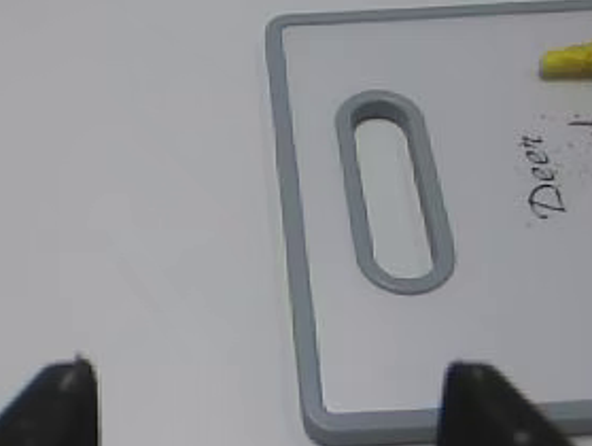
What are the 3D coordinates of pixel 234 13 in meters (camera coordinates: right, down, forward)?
(-0.032, -0.108, 0.533)

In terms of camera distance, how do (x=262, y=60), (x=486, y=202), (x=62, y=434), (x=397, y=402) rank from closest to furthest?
(x=62, y=434) < (x=397, y=402) < (x=486, y=202) < (x=262, y=60)

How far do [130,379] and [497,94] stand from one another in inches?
8.53

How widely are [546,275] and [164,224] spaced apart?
0.16 metres

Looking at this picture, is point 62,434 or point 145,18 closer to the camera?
point 62,434

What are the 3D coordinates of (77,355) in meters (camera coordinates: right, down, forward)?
(-0.086, 0.052, 0.407)

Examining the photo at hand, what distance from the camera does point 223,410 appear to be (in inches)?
15.44

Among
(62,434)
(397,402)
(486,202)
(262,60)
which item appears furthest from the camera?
(262,60)

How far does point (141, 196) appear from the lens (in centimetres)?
45.8

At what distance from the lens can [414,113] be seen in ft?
1.58

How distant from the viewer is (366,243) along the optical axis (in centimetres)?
43.5

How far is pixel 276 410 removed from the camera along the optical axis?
39.2 cm

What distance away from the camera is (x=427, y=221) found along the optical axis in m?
0.44

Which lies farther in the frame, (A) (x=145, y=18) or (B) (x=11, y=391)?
(A) (x=145, y=18)

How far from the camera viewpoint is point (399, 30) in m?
0.52

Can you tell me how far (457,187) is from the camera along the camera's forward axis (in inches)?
17.87

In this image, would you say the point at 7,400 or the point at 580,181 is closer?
the point at 7,400

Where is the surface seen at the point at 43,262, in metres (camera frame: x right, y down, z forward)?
(-0.106, 0.017, 0.435)

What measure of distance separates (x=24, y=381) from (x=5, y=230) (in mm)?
350

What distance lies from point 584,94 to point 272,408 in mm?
214

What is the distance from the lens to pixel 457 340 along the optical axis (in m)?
0.41

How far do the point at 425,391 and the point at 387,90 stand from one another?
0.16 meters

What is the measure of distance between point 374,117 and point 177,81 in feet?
0.32
